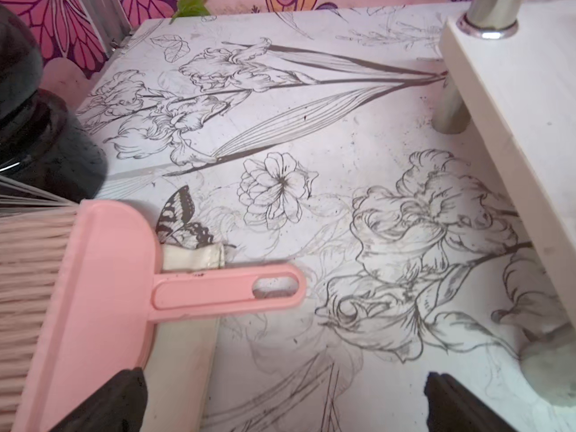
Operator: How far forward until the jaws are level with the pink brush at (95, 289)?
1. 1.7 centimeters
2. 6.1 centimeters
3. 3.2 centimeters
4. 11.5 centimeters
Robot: 2
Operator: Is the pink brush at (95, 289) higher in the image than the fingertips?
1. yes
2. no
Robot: 1
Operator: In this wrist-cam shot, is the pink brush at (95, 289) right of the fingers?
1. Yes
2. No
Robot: 2
